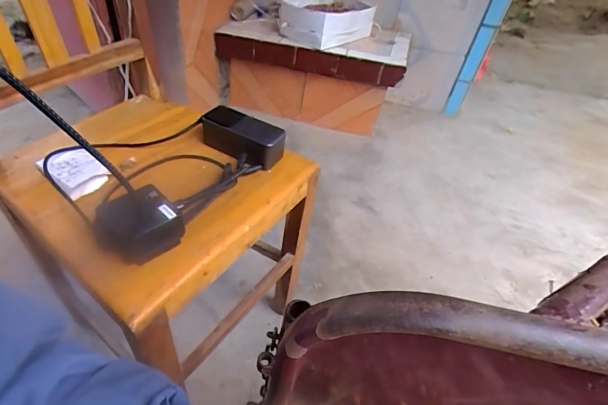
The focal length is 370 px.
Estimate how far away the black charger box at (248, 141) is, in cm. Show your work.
Endpoints: (201, 118), (284, 152)
Physical size: about 14.3 cm
Size in pixels = sqrt((284 - 201)^2 + (152 - 118)^2) = 90 px
Distance = focal length * physical size / size in pixels = 370 * 14.3 / 90 = 58.8 cm
